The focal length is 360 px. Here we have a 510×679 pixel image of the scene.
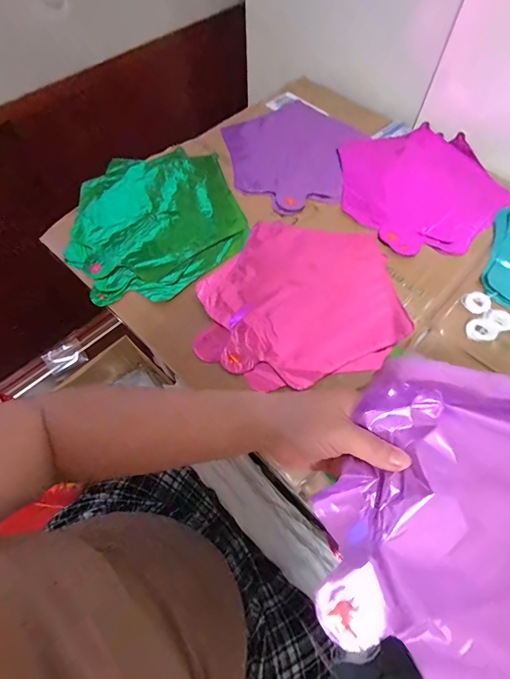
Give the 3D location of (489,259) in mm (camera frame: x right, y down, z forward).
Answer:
(310, -106, 470)

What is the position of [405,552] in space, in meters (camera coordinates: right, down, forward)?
(0.104, 0.147, 0.245)

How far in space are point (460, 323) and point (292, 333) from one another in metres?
0.202

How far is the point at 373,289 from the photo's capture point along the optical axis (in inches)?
17.48

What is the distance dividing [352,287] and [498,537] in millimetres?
289

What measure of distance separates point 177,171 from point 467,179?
0.456 meters

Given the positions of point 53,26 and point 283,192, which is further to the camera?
point 53,26

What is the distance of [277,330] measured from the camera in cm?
42.1

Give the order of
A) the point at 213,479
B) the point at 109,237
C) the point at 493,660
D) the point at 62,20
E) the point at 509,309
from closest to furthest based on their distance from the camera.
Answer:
1. the point at 493,660
2. the point at 509,309
3. the point at 109,237
4. the point at 213,479
5. the point at 62,20

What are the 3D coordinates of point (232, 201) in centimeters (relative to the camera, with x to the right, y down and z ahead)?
(-3.2, -20.2, 52.0)

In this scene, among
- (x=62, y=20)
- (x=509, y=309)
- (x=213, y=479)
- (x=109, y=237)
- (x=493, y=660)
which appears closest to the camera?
(x=493, y=660)

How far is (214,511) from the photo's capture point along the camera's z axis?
1.815 ft

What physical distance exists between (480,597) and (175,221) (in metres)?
0.503

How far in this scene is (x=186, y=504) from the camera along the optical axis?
537mm

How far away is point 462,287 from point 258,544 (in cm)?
47.7

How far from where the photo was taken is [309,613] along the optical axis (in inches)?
19.35

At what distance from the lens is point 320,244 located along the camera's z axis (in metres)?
0.483

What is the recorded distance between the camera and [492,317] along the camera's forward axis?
0.419m

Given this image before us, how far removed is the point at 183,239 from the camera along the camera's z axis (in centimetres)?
48.6

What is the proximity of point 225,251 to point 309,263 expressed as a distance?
4.47 inches

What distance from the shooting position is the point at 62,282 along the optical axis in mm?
440

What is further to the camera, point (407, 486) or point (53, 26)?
point (53, 26)
